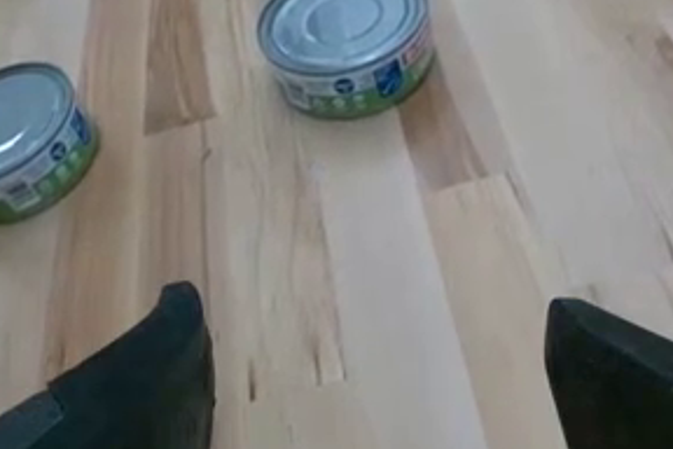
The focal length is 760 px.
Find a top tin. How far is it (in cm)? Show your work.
Position in the image: (340, 19)
Endpoints: (260, 17), (426, 17)
Apparent size = 426 - 260 = 166 px
True size ~ 8.5 cm
Distance from the camera = focal length * true size / apparent size = 760 * 8.5 / 166 = 38.9 cm
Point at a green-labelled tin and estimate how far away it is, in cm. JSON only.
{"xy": [12, 134], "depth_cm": 37.9}
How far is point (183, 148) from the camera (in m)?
0.389
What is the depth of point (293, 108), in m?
0.384
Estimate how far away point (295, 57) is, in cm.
36.3
